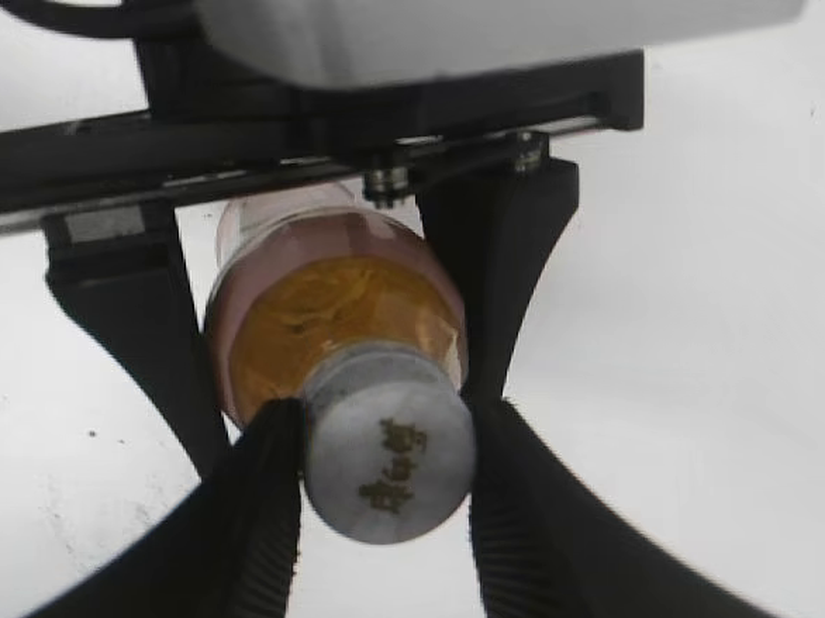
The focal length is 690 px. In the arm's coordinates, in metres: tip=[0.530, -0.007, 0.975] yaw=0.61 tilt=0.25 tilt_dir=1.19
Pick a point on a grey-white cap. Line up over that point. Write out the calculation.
Grey-white cap: pixel (389, 459)
Where the gripper would land: (389, 456)
Error right in the image ≈ -0.003 m
Error up in the image ≈ 0.007 m
Image right, in the arm's axes = (cos(yaw), sin(yaw)) = (cos(0.61), sin(0.61)) = (0.820, 0.573)
Image up, in the arm's axes = (-sin(yaw), cos(yaw)) = (-0.573, 0.820)
Move = error right × image right + error up × image up = -0.003 × (0.820, 0.573) + 0.007 × (-0.573, 0.820) = (-0.006, 0.004) m
New position = tip + move = (0.530, -0.007) + (-0.006, 0.004) = (0.524, -0.003) m
Distance to move = √((-0.006)² + 0.004²) = 0.007 m
Lined up to begin with (within 0.02 m)? 0.007 < 0.02, so yes
